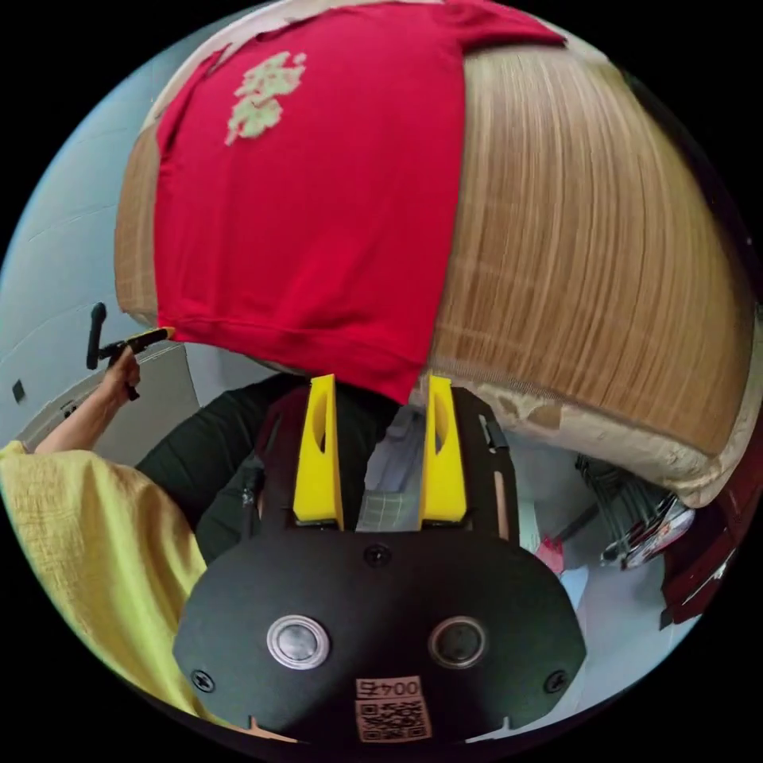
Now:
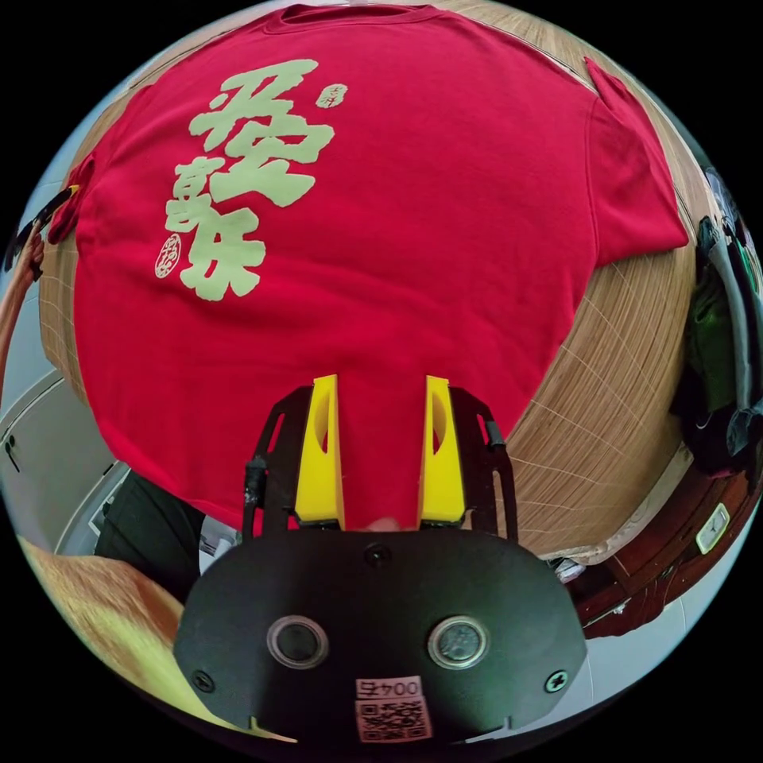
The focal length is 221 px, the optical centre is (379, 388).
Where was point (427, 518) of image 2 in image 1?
on the gripper
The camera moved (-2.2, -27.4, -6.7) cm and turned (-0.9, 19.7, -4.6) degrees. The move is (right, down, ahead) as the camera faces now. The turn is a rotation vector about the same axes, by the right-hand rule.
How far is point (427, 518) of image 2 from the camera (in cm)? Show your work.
In image 1: it moves with the camera, so can't triangulate
Depth by eye: about 6.3 cm
